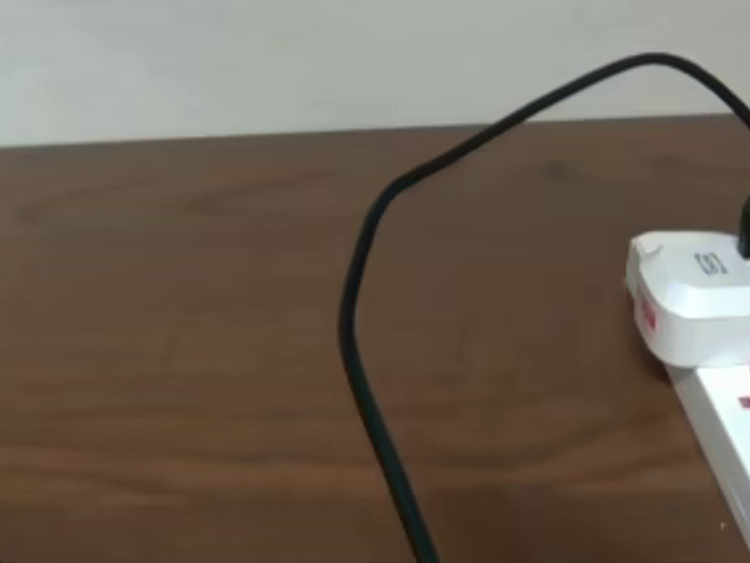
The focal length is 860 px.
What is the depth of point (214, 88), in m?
0.612
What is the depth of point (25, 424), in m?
0.367
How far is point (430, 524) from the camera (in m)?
0.309
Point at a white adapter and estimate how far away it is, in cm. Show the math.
Location: (727, 309)
Endpoints: (728, 235), (728, 364)
Size in pixels = 364 − 235 = 129 px
Actual size ≈ 5.2 cm
Distance from the camera = focal length × actual size / size in pixels = 860 × 5.2 / 129 = 34.7 cm
